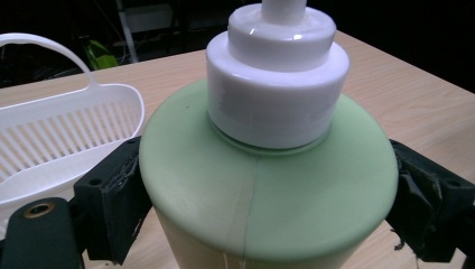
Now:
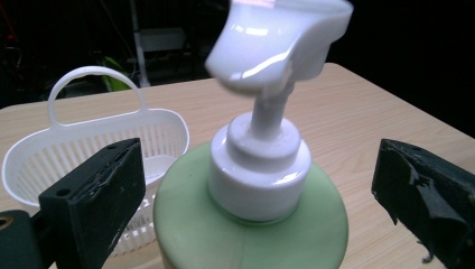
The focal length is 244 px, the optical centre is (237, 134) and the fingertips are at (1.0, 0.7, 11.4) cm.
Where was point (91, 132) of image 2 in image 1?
[33, 116]
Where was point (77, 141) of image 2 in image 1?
[17, 128]
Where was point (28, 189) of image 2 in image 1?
out of view
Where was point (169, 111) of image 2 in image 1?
[126, 86]
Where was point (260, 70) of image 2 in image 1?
out of view
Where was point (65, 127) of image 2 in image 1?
[0, 110]
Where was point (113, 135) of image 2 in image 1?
[62, 118]
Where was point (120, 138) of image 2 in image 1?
[72, 121]
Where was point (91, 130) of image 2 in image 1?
[32, 113]
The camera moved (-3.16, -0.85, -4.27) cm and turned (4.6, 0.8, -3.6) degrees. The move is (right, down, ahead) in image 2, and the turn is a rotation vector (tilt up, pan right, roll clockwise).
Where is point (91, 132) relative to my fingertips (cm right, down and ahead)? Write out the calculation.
Match in image 1: (33, 116)
Lens distortion: small
Without the rotation = (33, 116) rotated by (-4.6, -0.8, 3.6) degrees = (29, 123)
Disparity in x = 29 - 91 = -62 px
Pixels from centre = 29 - 237 = -208 px
Depth = (focal length * move right - pixels from centre * move ahead) / disparity = (244 * (-3.16) - (-208) * (-4.27)) / (-62) = (-771.04 - 888.16) / (-62) = -1659.2 / (-62) = 26.8 cm
Right of the camera ~ -16.2 cm
Down from the camera ~ -0.2 cm
Offset = (right, down, depth) - fingertips = (-16.2, -0.2, 26.8) - (1.0, 0.7, 11.4) = (-17.2, -0.9, 15.4) cm
Between the fingers? no
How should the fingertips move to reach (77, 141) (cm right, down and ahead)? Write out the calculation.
Match in image 1: (17, 128)
Lens distortion: small
Without the rotation = (17, 128) rotated by (-4.6, -0.8, 3.6) degrees = (11, 134)
Disparity in x = 11 - 77 = -66 px
Pixels from centre = 11 - 237 = -226 px
Depth = (focal length * move right - pixels from centre * move ahead) / disparity = (244 * (-3.16) - (-226) * (-4.27)) / (-66) = (-771.04 - 965.02) / (-66) = -1736.06 / (-66) = 26.3 cm
Right of the camera = (x - centre x) * depth / focal length = (77 - 237) * 26.3 / 244 = -17.2 cm
Down from the camera = (y - centre y) * depth / focal length = (141 - 134) * 26.3 / 244 = 0.8 cm
Offset = (right, down, depth) - fingertips = (-17.2, 0.8, 26.3) - (1.0, 0.7, 11.4) = (-18.2, 0.1, 14.9) cm
Between the fingers? no
